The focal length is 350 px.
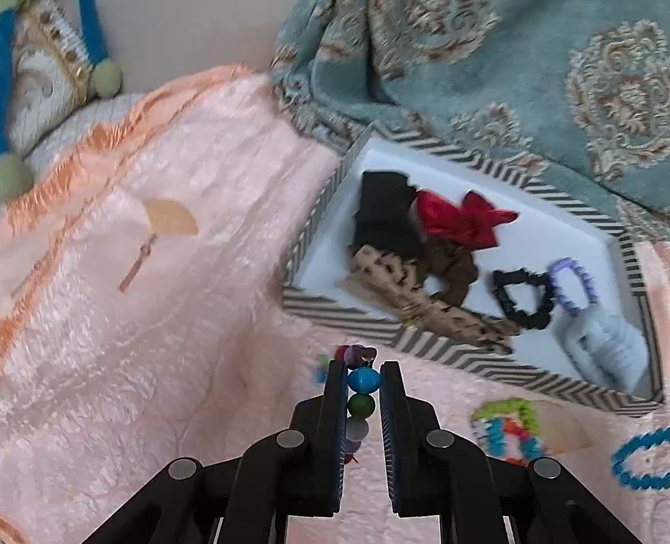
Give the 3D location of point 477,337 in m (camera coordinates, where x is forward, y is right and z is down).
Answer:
(0.227, 0.099, 0.046)

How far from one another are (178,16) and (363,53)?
328 millimetres

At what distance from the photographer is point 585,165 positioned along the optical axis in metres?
0.36

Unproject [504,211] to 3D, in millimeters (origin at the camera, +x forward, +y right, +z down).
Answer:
(296, 156, -58)

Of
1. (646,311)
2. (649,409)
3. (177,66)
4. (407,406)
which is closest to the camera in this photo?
(407,406)

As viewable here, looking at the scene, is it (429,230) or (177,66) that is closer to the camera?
(429,230)

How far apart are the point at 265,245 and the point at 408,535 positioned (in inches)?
8.36

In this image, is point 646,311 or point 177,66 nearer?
point 646,311

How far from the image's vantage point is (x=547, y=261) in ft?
0.98

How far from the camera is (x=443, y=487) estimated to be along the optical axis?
0.209 feet

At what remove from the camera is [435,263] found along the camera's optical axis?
0.26 metres

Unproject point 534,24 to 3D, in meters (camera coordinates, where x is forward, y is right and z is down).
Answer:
(0.296, 0.233, -0.309)

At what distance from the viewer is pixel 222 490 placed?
64mm

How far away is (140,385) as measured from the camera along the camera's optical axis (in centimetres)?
16.6

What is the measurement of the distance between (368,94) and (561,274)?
0.31 meters

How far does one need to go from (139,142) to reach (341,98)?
24.6 centimetres

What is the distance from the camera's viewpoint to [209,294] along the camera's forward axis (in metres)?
0.21

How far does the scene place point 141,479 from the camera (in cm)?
14.4

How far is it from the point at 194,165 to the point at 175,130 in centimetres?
6.8

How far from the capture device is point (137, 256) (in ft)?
0.86

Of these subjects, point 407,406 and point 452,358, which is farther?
point 452,358

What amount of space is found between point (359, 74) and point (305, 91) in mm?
69

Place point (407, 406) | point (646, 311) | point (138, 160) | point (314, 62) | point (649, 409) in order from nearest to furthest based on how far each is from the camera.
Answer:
point (407, 406) → point (649, 409) → point (646, 311) → point (138, 160) → point (314, 62)
